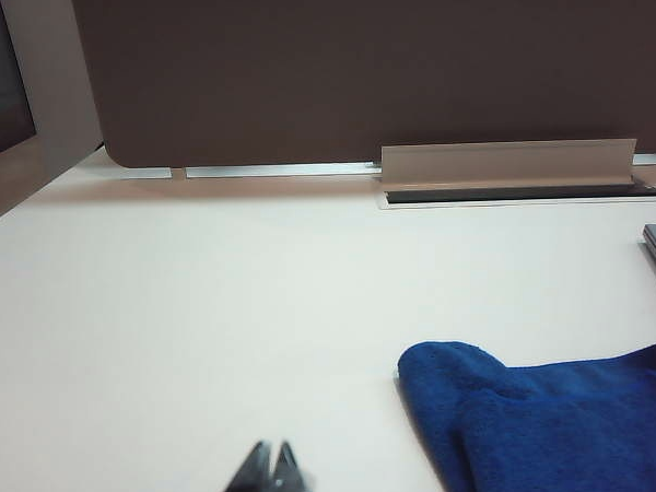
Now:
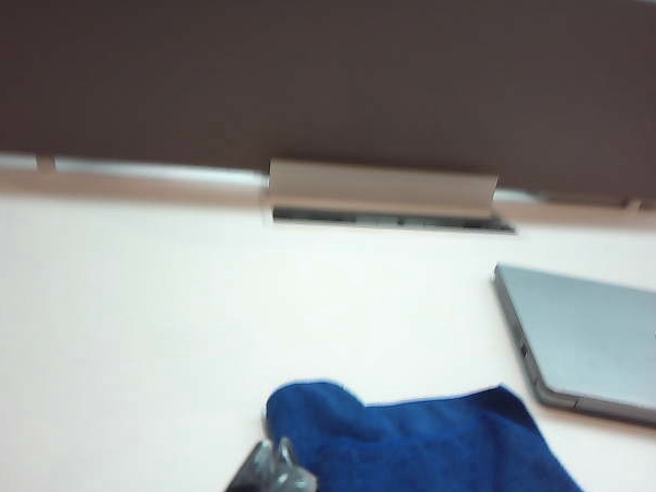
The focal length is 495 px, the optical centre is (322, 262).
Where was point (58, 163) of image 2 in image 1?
[188, 170]
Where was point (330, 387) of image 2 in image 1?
[465, 347]
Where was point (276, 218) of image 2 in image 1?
[391, 202]
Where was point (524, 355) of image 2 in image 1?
out of view
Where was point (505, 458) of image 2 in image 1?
out of view
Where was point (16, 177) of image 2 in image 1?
[155, 185]
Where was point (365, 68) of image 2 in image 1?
[476, 38]
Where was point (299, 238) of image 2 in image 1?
[416, 217]
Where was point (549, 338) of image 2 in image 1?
out of view
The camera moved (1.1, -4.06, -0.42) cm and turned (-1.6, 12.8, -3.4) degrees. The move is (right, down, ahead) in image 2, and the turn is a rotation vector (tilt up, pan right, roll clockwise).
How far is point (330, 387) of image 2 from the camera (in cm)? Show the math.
In image 1: (465, 347)
Lens distortion: small
With the camera's turn undone = (465, 347) rotated by (1.6, -12.8, 3.4) degrees = (346, 335)
Shift in y = 335 - 387 = -52 px
Pixels from centre = 335 - 262 = 73 px
Depth = (focal length · move down - pixels from centre · move ahead) / shift = (495 · (-4.06) - 73 · (-0.42)) / (-52) = (-2009.7 - (-30.66)) / (-52) = -1979.04 / (-52) = 38.1 cm
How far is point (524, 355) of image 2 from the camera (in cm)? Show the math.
In image 1: out of view, so can't triangulate
Depth by eye ≈ 47.1 cm
